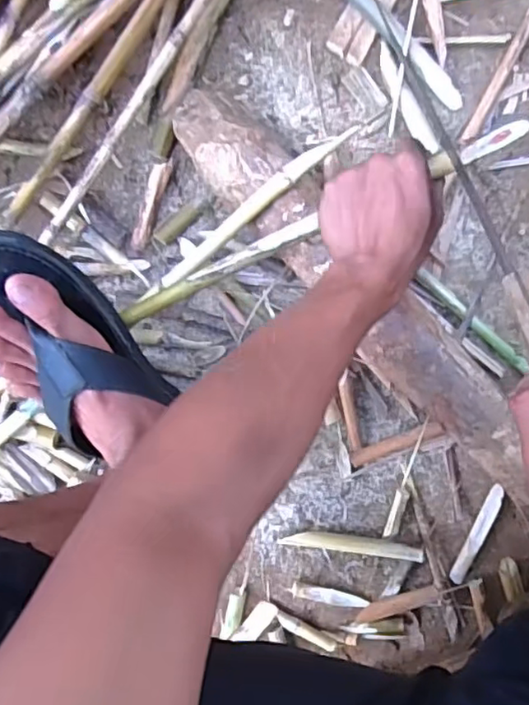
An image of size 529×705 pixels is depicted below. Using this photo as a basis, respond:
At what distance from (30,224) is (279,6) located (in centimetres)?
29.5

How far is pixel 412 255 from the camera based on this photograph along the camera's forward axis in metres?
0.45

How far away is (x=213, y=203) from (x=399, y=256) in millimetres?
214

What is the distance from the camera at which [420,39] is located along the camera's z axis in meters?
0.55

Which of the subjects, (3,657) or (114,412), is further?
(114,412)

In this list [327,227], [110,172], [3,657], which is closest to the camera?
[3,657]

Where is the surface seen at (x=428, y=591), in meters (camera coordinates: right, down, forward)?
(0.165, 0.240, 0.584)

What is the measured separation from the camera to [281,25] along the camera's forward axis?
57.9cm

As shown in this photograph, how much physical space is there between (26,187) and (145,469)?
0.37 meters

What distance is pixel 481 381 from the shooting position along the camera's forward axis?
0.51 m

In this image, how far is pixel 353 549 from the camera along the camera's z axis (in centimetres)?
58.7

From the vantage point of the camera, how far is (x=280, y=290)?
22.84 inches

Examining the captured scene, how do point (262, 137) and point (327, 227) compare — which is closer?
point (327, 227)

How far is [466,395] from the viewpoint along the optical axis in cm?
50.9

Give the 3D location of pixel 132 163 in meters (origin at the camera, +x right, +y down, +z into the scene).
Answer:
(-0.118, -0.169, 0.599)

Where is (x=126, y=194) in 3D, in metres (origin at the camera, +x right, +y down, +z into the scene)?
(-0.125, -0.143, 0.601)

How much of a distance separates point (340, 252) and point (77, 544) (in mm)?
293

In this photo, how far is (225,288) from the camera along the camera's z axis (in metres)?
0.57

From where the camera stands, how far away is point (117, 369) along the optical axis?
0.51 metres

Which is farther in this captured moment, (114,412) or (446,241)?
(446,241)

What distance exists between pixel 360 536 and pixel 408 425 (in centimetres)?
12.2

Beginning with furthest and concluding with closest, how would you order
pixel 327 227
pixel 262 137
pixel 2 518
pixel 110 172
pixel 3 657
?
1. pixel 110 172
2. pixel 262 137
3. pixel 327 227
4. pixel 2 518
5. pixel 3 657

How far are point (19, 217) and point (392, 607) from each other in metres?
0.51
